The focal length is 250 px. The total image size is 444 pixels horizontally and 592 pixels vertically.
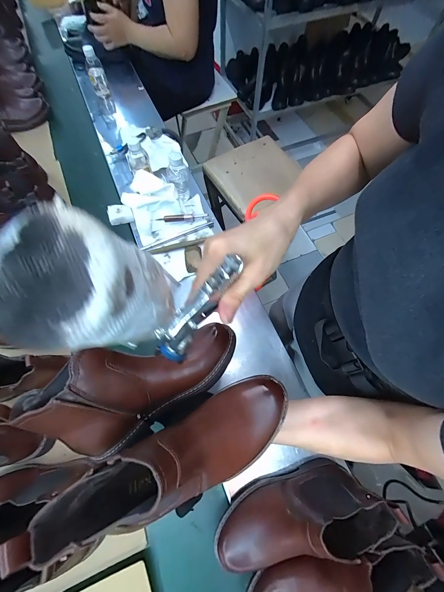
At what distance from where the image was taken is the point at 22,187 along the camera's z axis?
653 millimetres

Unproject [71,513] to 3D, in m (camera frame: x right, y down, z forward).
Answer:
(-0.134, 0.193, 0.219)

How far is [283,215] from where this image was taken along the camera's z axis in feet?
0.802

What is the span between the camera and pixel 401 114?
24.1 centimetres

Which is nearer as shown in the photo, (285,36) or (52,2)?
(52,2)

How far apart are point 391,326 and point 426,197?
11.0cm

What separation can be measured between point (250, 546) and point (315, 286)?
1.447 ft

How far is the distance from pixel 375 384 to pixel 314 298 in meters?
0.160

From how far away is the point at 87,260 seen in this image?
0.128 meters

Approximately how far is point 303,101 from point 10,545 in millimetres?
2132

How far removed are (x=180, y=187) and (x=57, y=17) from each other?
4.601 ft

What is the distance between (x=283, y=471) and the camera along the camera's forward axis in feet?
1.525

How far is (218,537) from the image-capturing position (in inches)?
15.74

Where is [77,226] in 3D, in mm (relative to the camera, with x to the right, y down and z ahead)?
(-77, -37, 132)

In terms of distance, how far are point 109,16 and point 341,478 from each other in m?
1.524

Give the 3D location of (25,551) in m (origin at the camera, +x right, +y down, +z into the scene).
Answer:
(-0.142, 0.184, 0.177)

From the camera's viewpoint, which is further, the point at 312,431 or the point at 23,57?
the point at 23,57

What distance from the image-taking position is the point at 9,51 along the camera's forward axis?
1.007 m

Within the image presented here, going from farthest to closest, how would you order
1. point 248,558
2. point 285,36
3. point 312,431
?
point 285,36 > point 248,558 > point 312,431

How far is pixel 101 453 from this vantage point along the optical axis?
31.4 centimetres

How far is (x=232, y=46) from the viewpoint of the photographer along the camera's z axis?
1.513m

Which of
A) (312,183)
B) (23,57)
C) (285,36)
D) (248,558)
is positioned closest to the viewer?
(312,183)

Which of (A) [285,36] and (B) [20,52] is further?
(A) [285,36]
